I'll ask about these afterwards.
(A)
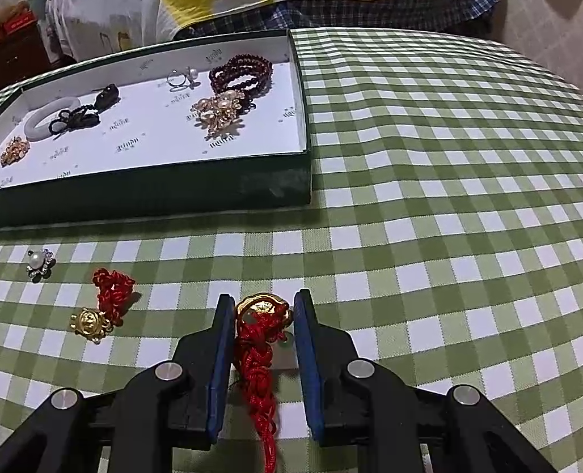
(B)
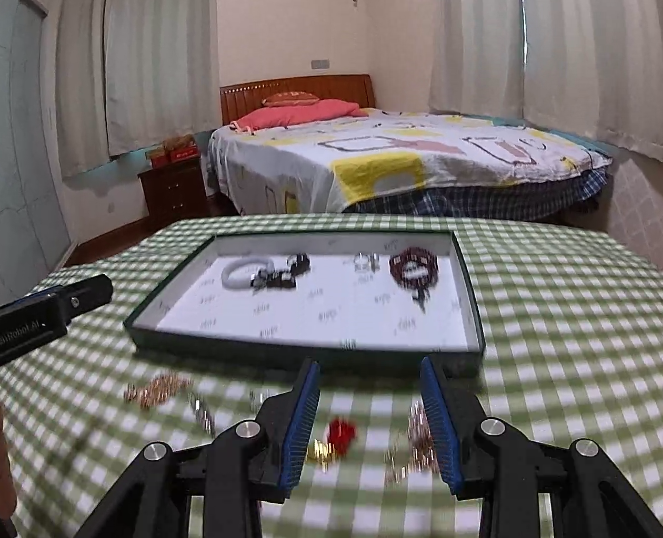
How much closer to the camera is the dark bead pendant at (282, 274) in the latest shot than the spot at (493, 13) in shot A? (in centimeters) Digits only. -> 76.2
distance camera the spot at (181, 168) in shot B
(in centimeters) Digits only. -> 199.6
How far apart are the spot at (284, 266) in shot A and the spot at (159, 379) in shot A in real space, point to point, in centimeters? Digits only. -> 9.7
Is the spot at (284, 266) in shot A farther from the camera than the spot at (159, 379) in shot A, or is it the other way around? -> spot at (284, 266) in shot A
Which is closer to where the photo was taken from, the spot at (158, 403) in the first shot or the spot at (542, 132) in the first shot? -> spot at (158, 403) in the first shot
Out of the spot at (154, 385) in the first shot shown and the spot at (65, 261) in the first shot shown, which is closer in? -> spot at (154, 385) in the first shot shown
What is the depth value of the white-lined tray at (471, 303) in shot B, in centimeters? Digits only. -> 25.4
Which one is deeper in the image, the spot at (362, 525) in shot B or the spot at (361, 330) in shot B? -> spot at (361, 330) in shot B
